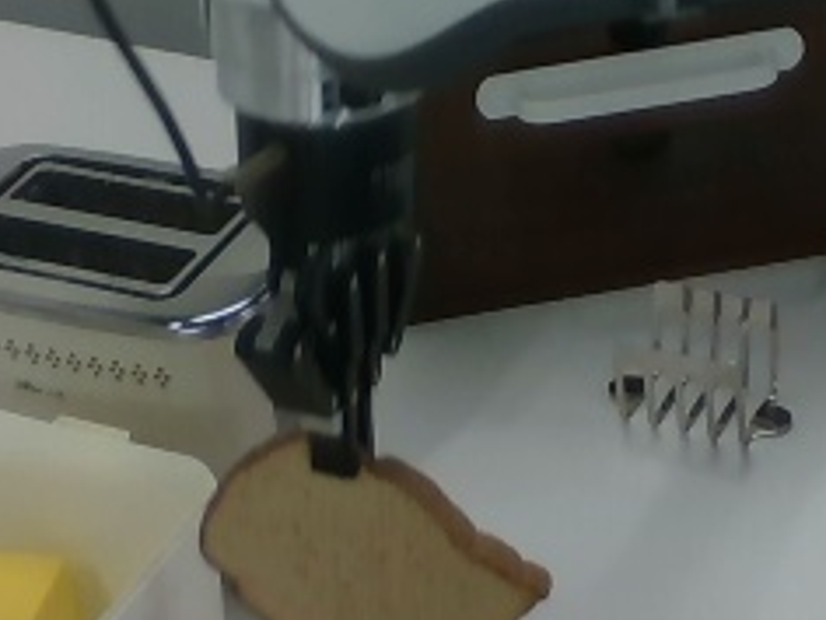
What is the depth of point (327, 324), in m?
0.897
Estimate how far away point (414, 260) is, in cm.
95.8
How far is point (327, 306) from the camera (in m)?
0.893
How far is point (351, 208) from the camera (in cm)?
86.4
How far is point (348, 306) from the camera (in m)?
0.896
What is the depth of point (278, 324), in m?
0.872
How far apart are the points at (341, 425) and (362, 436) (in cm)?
2.1
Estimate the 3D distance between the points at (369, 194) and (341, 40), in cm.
16.2
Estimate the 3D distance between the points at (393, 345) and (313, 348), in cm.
5.2
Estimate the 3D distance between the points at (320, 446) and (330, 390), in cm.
4.0
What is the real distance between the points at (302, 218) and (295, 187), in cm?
1.4
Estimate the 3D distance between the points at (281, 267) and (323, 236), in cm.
2.6
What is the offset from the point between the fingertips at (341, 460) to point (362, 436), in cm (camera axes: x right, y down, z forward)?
1.0, -1.1, -0.5
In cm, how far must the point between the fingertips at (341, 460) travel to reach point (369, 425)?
2.2
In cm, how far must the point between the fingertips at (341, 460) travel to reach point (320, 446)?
2.4
